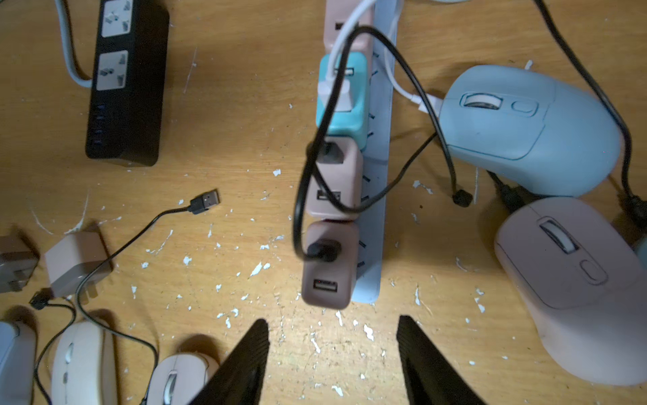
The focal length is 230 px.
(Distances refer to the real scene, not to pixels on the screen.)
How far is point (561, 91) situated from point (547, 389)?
0.177 meters

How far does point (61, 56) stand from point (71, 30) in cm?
3.2

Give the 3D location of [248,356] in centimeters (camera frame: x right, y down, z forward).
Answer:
(-2.8, 5.3, 8.2)

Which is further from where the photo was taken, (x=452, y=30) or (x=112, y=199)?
(x=112, y=199)

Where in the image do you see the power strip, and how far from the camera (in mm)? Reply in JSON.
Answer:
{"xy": [371, 280], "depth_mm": 152}

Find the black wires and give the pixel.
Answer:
(297, 217)

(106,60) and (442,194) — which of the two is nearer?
(442,194)

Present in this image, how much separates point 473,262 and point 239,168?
0.671 ft

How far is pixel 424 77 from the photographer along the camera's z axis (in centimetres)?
18.0

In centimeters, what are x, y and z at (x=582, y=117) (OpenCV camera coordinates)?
(14.3, -4.3, 12.7)

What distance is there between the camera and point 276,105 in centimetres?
20.6

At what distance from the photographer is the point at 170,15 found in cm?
23.7

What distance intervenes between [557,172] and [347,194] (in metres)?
0.133

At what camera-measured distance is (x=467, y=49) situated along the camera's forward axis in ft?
0.573

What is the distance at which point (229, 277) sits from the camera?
204 mm

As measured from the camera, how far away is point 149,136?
0.726ft

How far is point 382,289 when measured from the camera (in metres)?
0.176

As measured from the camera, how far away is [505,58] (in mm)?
169

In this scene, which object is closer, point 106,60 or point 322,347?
point 322,347
